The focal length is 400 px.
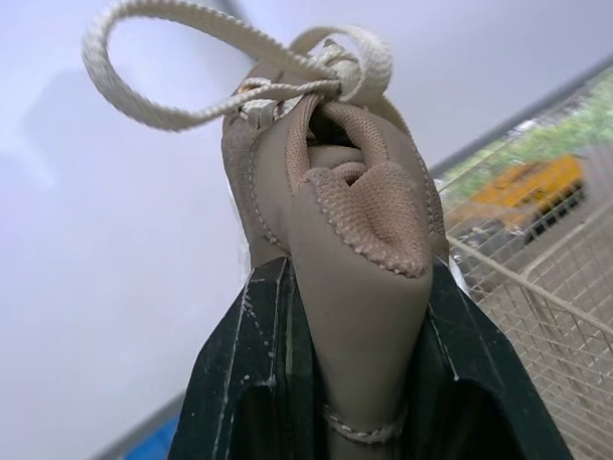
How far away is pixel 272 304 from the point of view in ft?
0.218

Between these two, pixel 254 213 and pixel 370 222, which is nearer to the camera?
pixel 370 222

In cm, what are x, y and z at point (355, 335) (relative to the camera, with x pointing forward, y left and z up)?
(5.9, -0.7, -1.6)

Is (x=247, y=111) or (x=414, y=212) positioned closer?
(x=414, y=212)

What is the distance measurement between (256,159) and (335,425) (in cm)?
5.7

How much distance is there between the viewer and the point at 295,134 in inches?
3.18

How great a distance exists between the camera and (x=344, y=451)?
0.216ft

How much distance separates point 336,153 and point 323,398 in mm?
49

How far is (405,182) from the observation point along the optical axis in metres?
0.067

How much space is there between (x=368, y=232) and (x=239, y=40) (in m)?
0.053

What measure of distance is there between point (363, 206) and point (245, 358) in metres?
0.030

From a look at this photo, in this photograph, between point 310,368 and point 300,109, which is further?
point 300,109

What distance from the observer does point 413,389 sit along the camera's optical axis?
0.209ft

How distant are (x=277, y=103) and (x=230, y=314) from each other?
50 millimetres

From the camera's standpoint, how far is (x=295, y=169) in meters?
0.079

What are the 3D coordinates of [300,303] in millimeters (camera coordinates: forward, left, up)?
(68, 1, -13)

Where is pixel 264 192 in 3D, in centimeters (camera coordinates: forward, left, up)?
(8.9, 0.9, 0.8)

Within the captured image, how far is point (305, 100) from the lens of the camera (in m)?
0.086

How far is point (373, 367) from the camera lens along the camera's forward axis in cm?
6.1

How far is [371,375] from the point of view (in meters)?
0.062

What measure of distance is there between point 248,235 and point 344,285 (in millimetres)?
45
